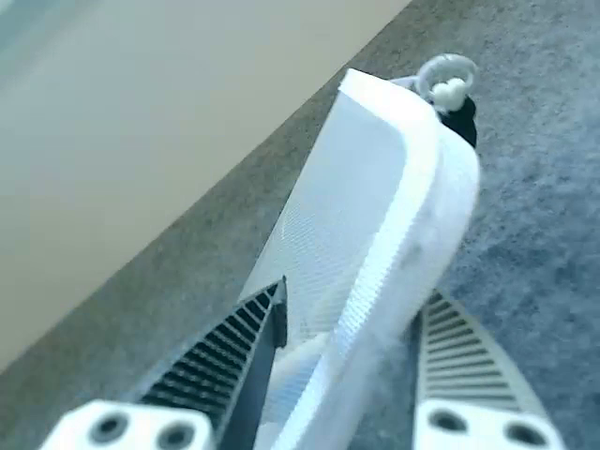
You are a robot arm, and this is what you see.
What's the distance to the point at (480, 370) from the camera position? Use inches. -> Close to 3.3 in.
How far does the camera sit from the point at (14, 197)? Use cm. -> It's 39.0 cm away.
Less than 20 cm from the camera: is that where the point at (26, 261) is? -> No
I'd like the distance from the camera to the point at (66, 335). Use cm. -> About 48.7 cm.
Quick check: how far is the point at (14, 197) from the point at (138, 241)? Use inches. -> They're about 4.9 in apart.
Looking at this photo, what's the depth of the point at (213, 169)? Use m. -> Looks like 0.479 m.
